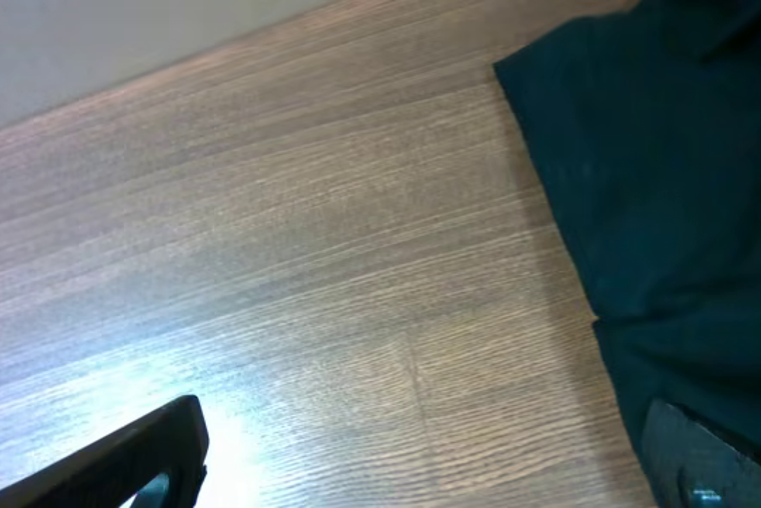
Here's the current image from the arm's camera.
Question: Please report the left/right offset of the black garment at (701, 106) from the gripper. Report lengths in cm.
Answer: 14.4 centimeters to the right.

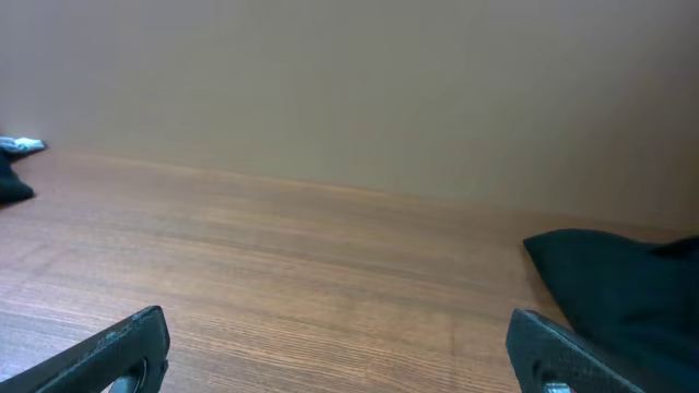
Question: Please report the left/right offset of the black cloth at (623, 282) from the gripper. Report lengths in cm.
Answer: 26.9 centimeters to the right.

